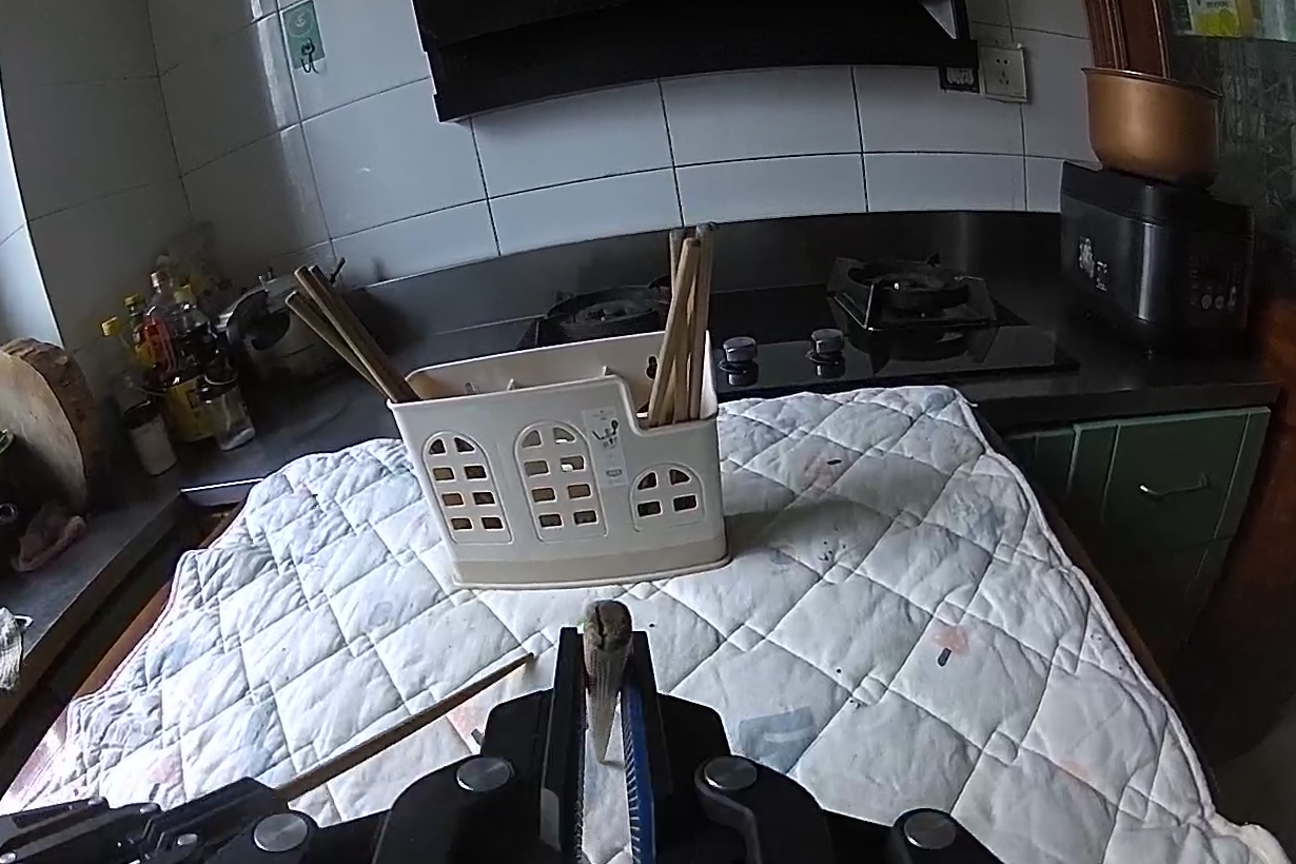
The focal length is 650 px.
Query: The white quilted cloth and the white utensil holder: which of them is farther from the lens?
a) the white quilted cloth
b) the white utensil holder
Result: b)
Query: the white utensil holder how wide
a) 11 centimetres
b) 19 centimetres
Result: b)
